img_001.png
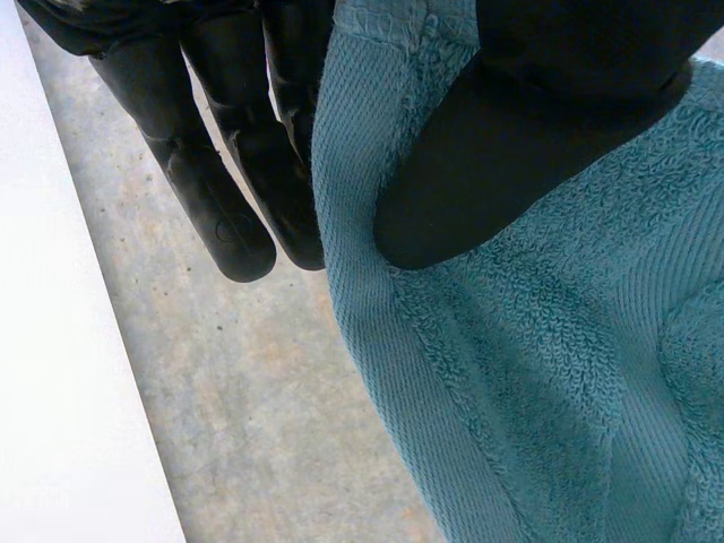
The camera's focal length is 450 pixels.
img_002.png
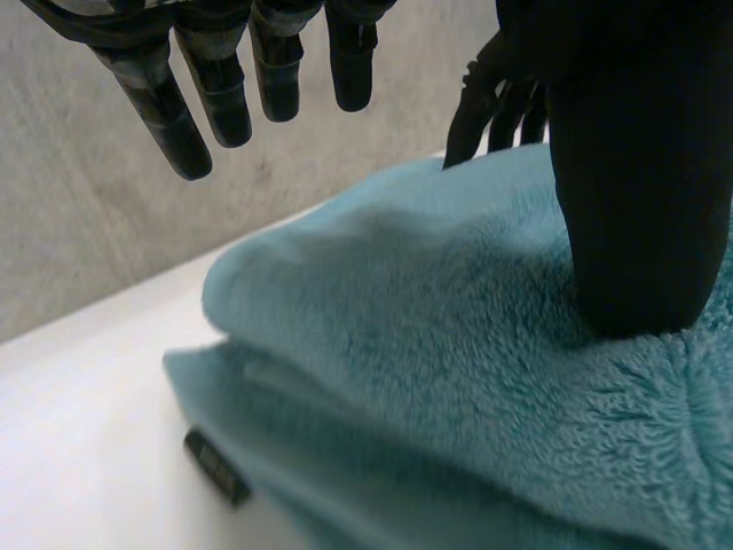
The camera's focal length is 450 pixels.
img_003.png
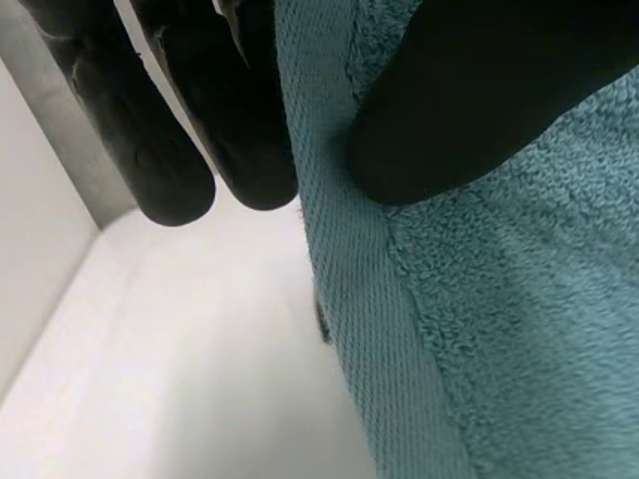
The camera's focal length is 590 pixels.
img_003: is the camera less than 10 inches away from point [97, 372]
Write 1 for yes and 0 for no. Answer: 0
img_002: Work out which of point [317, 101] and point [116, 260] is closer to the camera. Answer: point [116, 260]
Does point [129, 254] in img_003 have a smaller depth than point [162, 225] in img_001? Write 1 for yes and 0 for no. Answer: 1
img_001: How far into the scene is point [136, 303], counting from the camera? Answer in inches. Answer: 23.5
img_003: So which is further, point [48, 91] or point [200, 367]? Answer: point [48, 91]
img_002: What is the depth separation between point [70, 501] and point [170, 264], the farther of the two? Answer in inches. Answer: 13.9
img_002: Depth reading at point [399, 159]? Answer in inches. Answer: 29.4
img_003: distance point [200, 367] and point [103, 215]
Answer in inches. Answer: 13.3
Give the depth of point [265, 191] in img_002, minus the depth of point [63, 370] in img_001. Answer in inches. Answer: 4.9
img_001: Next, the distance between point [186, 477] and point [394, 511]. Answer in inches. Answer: 10.2
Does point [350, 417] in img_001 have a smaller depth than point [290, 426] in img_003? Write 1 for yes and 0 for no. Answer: 0
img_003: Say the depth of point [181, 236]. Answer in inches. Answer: 18.9
